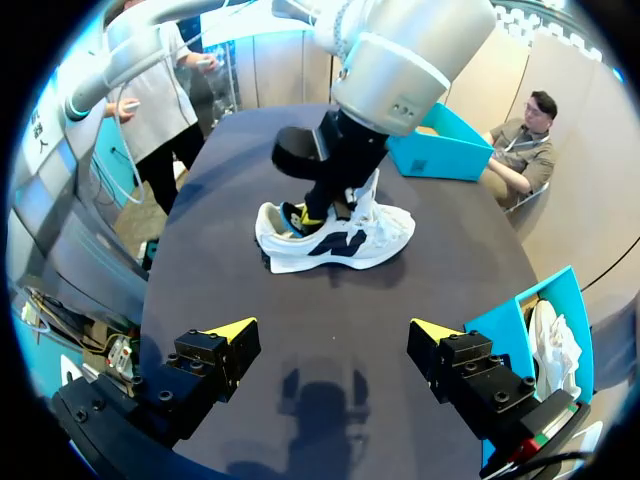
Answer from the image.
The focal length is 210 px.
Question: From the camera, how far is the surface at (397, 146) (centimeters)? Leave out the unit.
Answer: 53.7

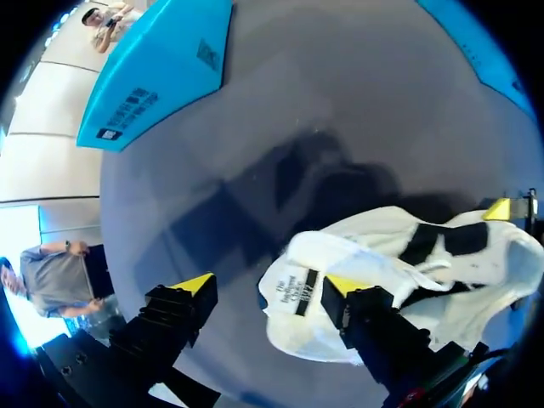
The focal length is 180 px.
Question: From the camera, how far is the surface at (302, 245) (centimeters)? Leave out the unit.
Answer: 12.0

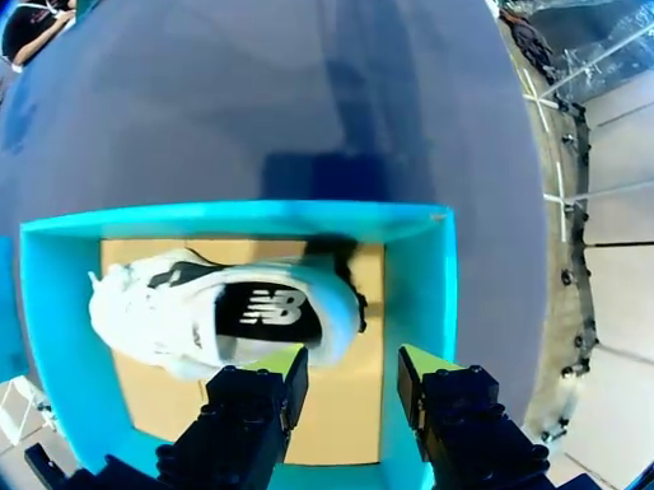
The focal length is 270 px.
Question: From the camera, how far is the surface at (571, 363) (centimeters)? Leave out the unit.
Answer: 104.9

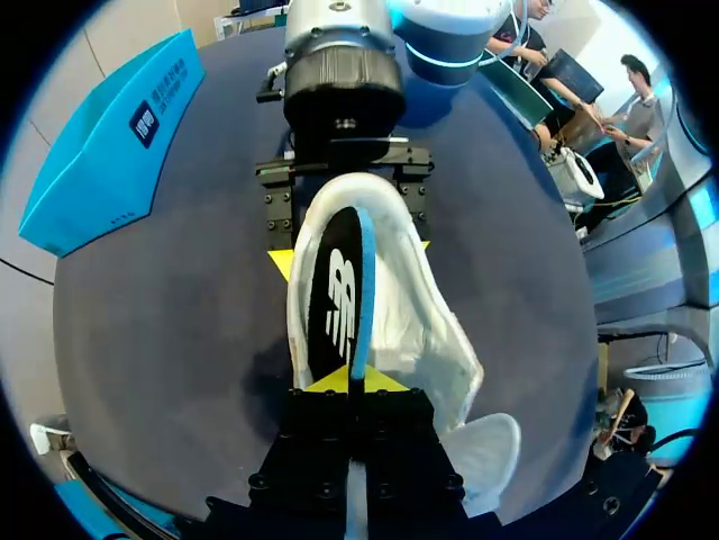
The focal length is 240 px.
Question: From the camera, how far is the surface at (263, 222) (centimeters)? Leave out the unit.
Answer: 22.0

